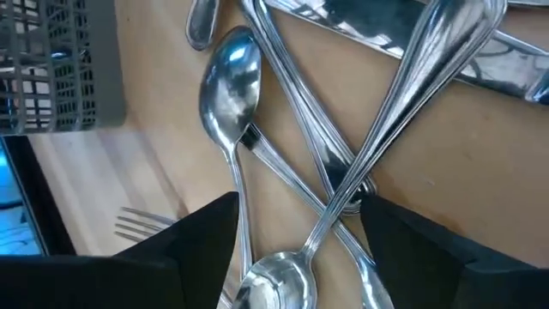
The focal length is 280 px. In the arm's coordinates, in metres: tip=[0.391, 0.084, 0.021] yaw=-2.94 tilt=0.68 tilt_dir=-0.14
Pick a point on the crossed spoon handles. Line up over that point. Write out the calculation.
Crossed spoon handles: at (344, 193)
Going straight down, the gripper lands at: (329, 193)
Error right in the image: about 0.007 m
Error up in the image: about 0.002 m
Image right, in the arm's axes = (cos(yaw), sin(yaw)) = (cos(-2.94), sin(-2.94)) = (-0.980, -0.200)
Image up, in the arm's axes = (-sin(yaw), cos(yaw)) = (0.200, -0.980)
Move = error right * image right + error up * image up = 0.007 * (-0.980, -0.200) + 0.002 * (0.200, -0.980) = (-0.006, -0.003) m
Goal = tip + move = (0.391, 0.084) + (-0.006, -0.003) = (0.385, 0.081) m
Length of the move = sqrt((-0.006)^2 + (-0.003)^2) = 0.007 m
Lined up before the move (within 0.02 m)? 0.007 < 0.02, so yes
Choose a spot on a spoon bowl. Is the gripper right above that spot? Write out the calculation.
Spoon bowl: at (274, 279)
Going straight down, the gripper lands at: (329, 193)
Error right in the image: about -0.021 m
Error up in the image: about -0.044 m
Image right, in the arm's axes = (cos(yaw), sin(yaw)) = (cos(-2.94), sin(-2.94)) = (-0.980, -0.200)
Image up, in the arm's axes = (-sin(yaw), cos(yaw)) = (0.200, -0.980)
Move = error right * image right + error up * image up = -0.021 * (-0.980, -0.200) + (-0.044) * (0.200, -0.980) = (0.012, 0.047) m
Goal = tip + move = (0.391, 0.084) + (0.012, 0.047) = (0.403, 0.131) m
Length of the move = sqrt(0.012^2 + 0.047^2) = 0.049 m
Lined up (within 0.02 m)? 0.049 >= 0.02, so no
